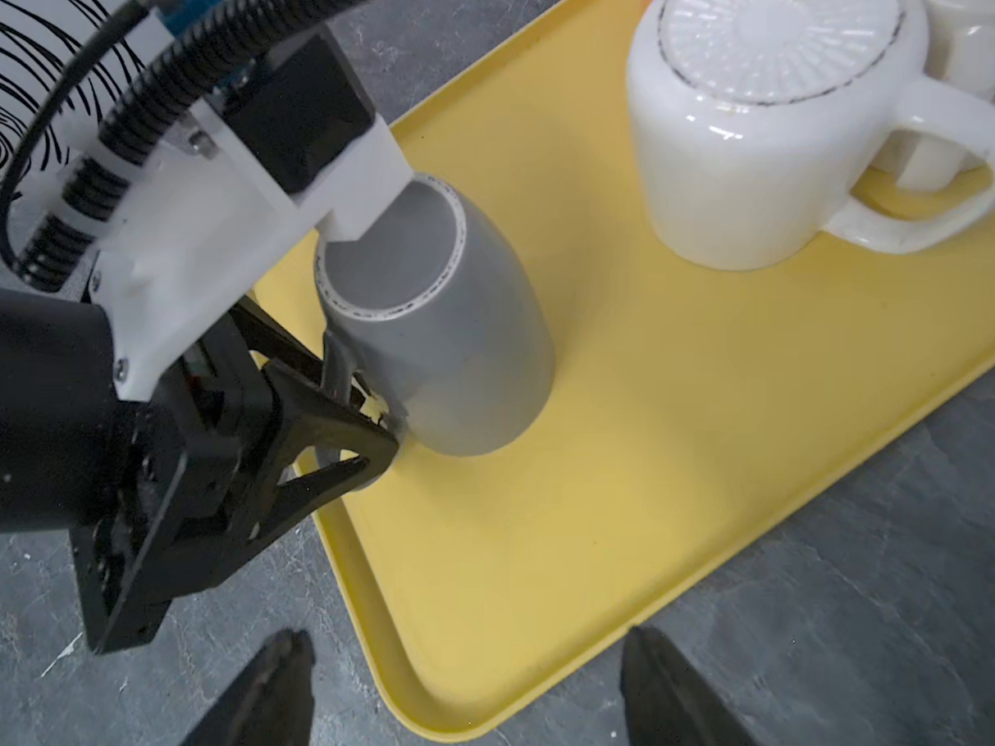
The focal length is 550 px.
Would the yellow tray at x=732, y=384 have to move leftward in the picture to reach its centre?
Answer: yes
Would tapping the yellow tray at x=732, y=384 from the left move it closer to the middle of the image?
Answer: no
